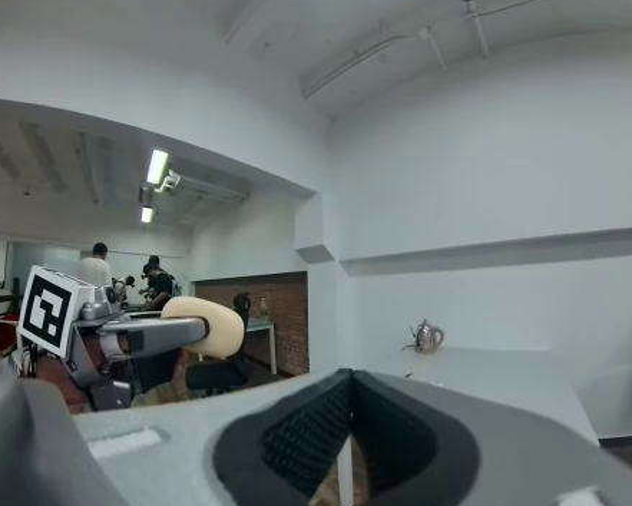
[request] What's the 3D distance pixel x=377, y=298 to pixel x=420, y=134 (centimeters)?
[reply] approx 135.8 cm
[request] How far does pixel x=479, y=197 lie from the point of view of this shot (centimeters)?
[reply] Roughly 109.6 cm from the viewpoint.
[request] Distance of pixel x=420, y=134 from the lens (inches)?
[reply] About 56.4 in from the camera.
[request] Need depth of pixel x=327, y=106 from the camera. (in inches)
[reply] Approximately 80.2 in.
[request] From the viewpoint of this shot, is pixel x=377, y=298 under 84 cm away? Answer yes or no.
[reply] No.
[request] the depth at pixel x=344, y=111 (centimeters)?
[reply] 207.4 cm or so.
